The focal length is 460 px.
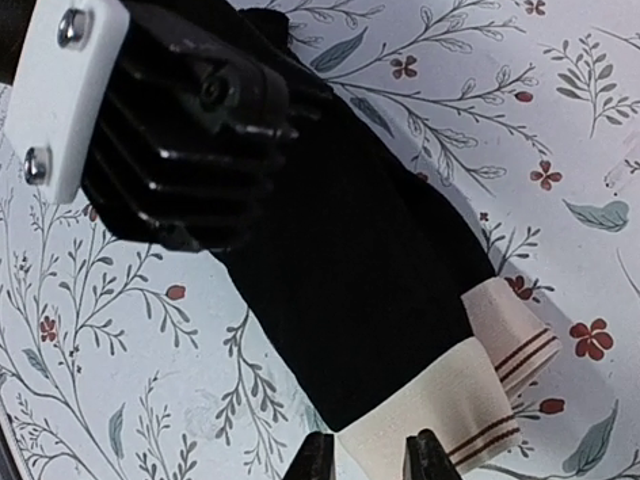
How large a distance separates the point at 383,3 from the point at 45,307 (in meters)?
0.255

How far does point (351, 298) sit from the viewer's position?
6.63 inches

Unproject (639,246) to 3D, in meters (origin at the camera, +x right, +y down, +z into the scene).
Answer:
(0.124, 0.004, 0.151)

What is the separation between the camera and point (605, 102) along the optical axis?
0.168 m

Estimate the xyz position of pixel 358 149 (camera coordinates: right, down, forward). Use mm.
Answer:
(15, -35, 174)

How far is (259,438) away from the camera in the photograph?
180 mm

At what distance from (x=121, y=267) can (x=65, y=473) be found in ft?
0.397

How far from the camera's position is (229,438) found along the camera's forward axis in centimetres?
18.4

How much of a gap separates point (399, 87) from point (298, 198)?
74 millimetres

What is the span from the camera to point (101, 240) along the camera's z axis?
23.5 cm

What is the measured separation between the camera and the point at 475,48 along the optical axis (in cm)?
19.5

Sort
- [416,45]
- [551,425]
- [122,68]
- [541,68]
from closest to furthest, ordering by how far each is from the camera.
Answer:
[122,68]
[551,425]
[541,68]
[416,45]

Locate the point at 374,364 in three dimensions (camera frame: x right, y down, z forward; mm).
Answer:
(19, 45, 161)

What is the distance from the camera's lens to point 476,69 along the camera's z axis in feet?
0.630

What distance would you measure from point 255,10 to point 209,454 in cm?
22.1

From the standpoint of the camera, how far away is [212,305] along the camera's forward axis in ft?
0.665

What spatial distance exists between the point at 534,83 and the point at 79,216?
0.252 metres

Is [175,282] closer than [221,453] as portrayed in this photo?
No

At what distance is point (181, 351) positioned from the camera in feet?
0.662

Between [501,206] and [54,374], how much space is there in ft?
0.799

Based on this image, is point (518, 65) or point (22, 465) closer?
point (518, 65)

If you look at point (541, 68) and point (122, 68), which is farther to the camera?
point (541, 68)

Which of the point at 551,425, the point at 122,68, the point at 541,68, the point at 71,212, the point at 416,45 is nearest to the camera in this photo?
the point at 122,68
